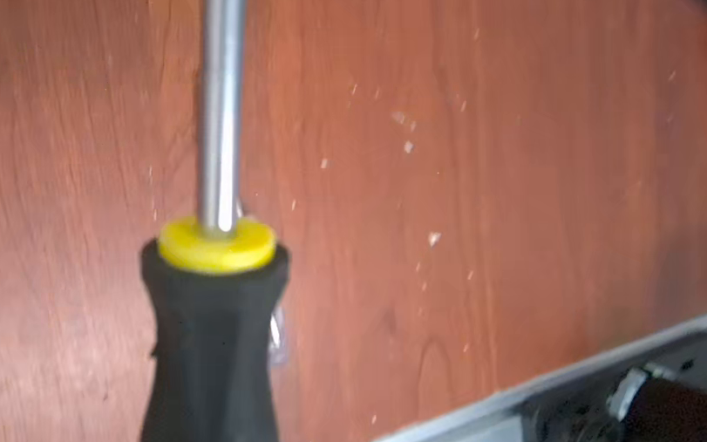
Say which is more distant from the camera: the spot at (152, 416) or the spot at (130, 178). spot at (130, 178)
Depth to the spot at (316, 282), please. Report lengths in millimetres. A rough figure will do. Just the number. 332
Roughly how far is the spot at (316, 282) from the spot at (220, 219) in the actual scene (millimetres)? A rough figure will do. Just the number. 260
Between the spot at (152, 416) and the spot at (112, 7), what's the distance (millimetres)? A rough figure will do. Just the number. 227
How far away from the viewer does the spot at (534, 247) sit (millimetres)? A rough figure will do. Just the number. 426
